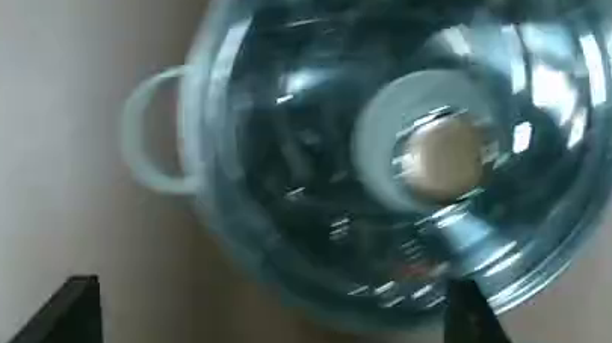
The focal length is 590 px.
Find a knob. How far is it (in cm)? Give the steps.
Pixel: (435, 156)
Endpoints: (403, 179), (482, 140)
Size in pixels = √((482 - 403)² + (179 - 140)²) = 88 px
True size ≈ 3.7 cm
Depth = focal length · true size / size in pixels = 590 · 3.7 / 88 = 24.8 cm
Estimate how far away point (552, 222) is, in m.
0.341
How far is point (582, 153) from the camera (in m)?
0.334
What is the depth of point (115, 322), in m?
0.454
